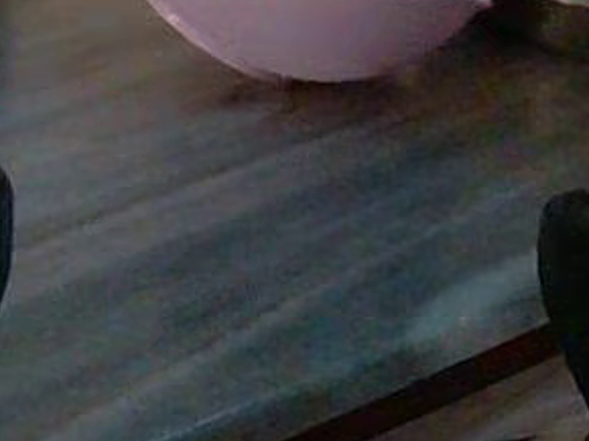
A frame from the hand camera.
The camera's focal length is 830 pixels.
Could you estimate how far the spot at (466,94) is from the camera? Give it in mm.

259 millimeters

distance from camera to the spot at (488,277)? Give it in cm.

19.0 centimeters

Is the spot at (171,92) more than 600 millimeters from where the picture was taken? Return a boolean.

False

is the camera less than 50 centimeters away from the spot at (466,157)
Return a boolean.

True

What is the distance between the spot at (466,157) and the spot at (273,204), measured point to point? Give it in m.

0.058 meters

